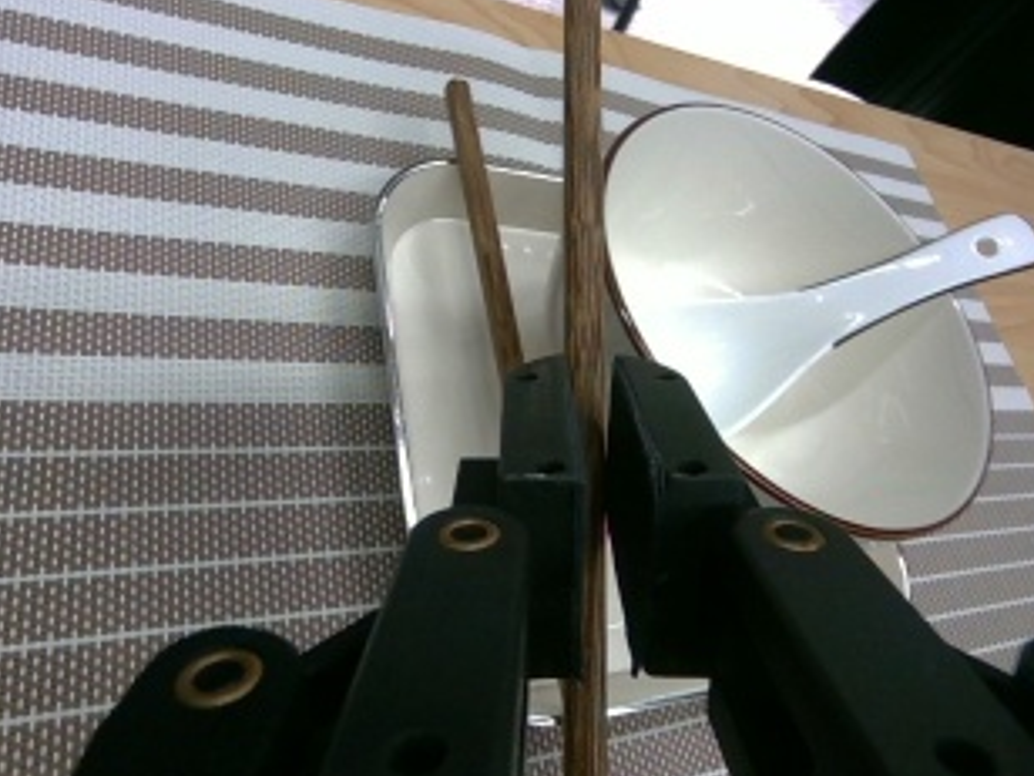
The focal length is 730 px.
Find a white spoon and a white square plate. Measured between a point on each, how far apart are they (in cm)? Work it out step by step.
White spoon: at (884, 287), depth ~ 19.2 cm
White square plate: at (431, 347), depth ~ 19.6 cm
Gap across the image ~ 12.1 cm
Depth gap = 19.6 - 19.2 = 0.4 cm
Total distance = sqrt(gap across the image**2 + depth gap**2) = sqrt(12.1**2 + 0.4**2) = 12.1 cm
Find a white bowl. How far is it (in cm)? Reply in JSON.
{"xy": [817, 381], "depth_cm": 21.1}
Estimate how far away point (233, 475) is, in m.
0.161
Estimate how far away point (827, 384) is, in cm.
21.2
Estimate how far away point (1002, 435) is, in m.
0.297
